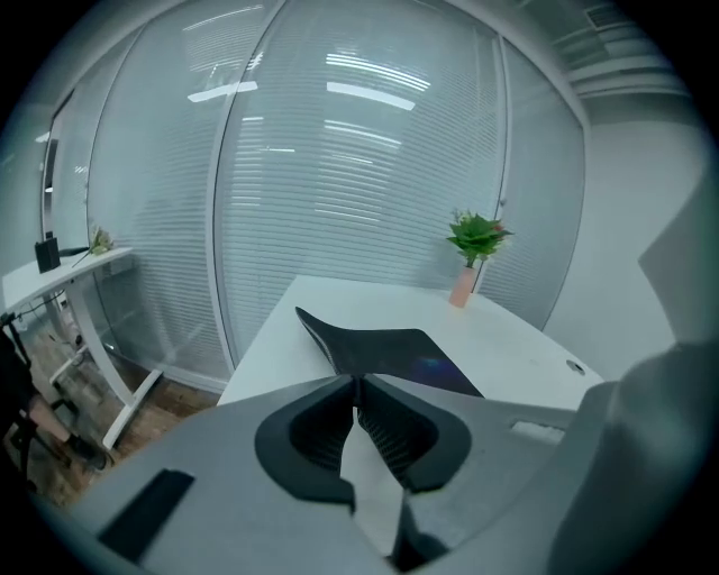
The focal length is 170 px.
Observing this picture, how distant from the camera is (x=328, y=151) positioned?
0.465 metres

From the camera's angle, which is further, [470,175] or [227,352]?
[227,352]

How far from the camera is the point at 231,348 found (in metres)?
0.665

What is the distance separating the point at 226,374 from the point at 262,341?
858mm

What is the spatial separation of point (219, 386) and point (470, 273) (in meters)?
1.382

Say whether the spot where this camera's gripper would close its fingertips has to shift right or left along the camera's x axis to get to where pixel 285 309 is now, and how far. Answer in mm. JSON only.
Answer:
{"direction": "left", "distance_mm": 171}

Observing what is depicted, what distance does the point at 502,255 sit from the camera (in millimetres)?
694

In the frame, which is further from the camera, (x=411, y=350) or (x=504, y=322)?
(x=504, y=322)

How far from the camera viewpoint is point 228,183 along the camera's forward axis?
44.8 cm

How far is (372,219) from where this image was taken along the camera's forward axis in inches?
22.15

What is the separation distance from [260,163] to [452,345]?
2.495ft

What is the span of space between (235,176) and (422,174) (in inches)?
26.02

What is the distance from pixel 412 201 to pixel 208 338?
1.092 meters

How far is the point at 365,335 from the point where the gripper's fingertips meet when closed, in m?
0.180

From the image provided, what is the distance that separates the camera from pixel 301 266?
586 millimetres

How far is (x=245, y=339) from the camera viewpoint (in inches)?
25.90

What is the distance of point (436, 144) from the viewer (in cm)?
48.7

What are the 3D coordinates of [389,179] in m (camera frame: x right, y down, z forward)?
(0.101, -0.371, 0.521)

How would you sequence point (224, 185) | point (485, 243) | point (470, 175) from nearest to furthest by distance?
point (485, 243) < point (224, 185) < point (470, 175)

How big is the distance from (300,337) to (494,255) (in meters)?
0.890

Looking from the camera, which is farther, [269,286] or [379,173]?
[269,286]

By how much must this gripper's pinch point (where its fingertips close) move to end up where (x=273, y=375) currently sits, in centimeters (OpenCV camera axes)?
(-12.2, 6.4, 8.5)

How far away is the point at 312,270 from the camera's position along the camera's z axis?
595 millimetres

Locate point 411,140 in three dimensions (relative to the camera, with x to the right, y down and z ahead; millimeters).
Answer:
(183, -518, 477)

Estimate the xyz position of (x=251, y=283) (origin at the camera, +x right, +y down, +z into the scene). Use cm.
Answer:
(-41.4, -1.3, 58.1)

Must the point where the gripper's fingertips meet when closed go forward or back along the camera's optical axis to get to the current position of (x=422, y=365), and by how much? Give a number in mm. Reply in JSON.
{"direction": "forward", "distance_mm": 128}

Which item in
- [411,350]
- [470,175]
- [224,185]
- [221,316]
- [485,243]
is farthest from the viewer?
[221,316]
